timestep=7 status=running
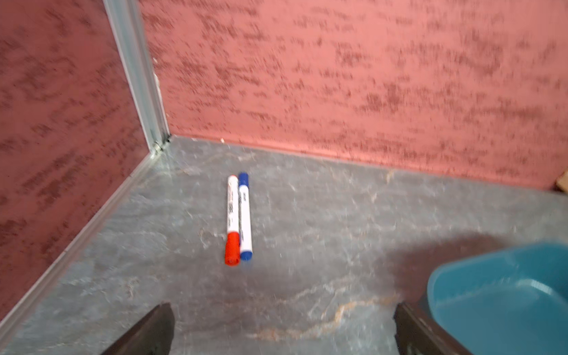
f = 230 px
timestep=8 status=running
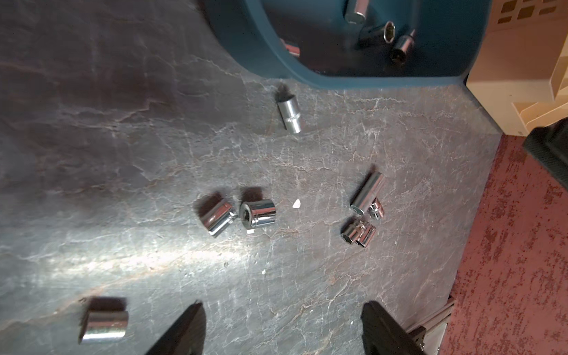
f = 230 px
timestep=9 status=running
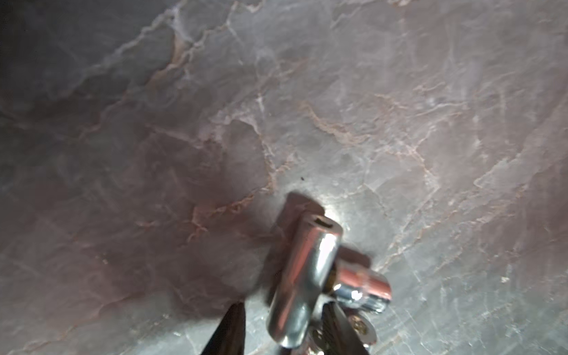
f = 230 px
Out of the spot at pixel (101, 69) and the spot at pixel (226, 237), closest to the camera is the spot at pixel (101, 69).
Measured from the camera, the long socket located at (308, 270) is 8.4 cm away.
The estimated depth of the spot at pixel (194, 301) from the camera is 9.2 cm.
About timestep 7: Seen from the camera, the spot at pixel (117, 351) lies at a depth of 6.7 cm.
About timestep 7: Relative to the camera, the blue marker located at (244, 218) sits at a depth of 31.1 cm.
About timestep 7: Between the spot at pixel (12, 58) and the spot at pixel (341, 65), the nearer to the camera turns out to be the spot at pixel (12, 58).
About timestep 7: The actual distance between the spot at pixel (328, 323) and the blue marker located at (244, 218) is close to 15.4 cm.
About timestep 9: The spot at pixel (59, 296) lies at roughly 7.9 cm from the camera.
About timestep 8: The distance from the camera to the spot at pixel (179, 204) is 14.8 cm.
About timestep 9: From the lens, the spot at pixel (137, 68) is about 6.9 cm away.
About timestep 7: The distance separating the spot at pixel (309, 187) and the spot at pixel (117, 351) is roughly 34.0 cm.
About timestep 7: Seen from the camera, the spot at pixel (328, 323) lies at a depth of 24.0 cm.
